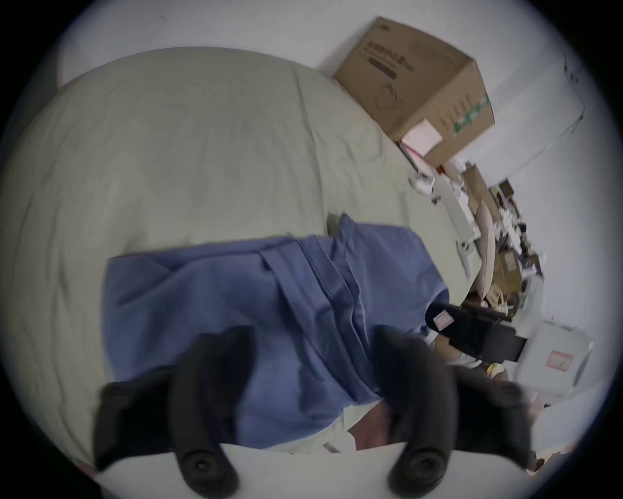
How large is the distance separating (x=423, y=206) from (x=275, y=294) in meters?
0.469

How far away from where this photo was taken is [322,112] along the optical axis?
1.244 ft

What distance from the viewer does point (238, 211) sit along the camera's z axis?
0.180 m

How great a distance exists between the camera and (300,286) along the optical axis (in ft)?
0.558

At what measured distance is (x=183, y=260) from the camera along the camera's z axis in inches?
5.32

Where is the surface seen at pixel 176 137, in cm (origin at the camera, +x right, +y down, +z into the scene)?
(-17.9, -14.8, 17.0)

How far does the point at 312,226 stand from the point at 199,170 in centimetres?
15.1

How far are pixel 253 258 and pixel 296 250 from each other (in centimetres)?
4.4

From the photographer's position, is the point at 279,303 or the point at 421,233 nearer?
the point at 279,303

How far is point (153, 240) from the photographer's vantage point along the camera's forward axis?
12.7 centimetres

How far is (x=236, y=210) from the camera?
18.0 cm

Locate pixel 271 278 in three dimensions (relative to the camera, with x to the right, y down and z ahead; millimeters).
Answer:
(-36, 25, 162)

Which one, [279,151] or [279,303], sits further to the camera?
[279,151]

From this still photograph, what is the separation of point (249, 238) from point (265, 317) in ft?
0.254

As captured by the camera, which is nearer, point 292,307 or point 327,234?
point 292,307

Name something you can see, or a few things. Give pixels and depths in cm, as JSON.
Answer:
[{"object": "blue shirt", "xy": [218, 287], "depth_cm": 14.1}]

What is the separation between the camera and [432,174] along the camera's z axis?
65.8cm

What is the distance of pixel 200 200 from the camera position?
0.164 m
